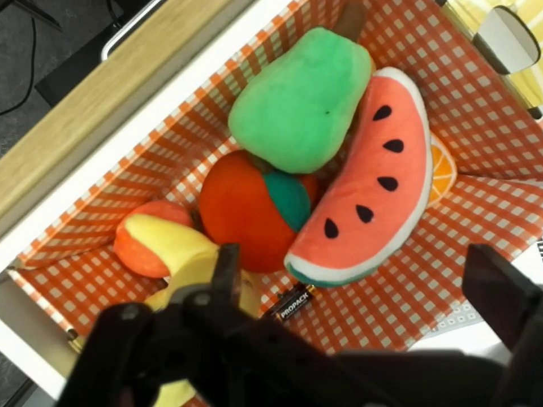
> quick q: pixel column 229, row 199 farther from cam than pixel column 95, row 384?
Yes.
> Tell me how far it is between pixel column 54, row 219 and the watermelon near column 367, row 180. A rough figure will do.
17 cm.
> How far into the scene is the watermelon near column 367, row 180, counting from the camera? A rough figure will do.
22 cm.
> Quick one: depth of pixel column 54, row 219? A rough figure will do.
22 cm.
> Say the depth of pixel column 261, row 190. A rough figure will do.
24 cm.
